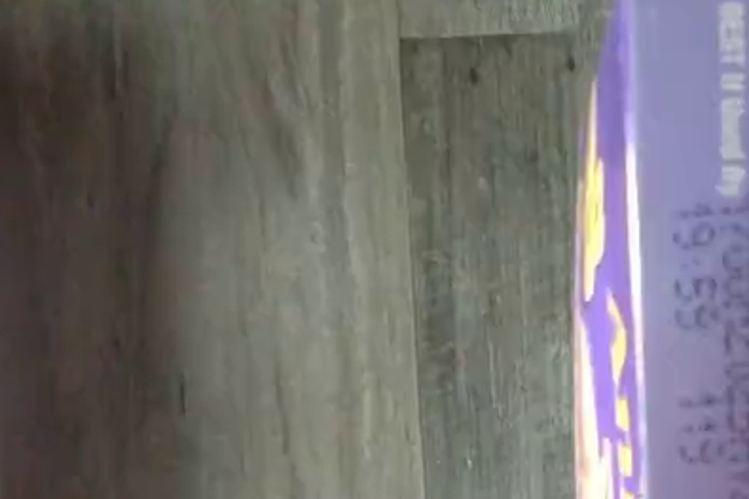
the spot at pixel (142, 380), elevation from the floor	0 mm
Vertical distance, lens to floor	537 mm
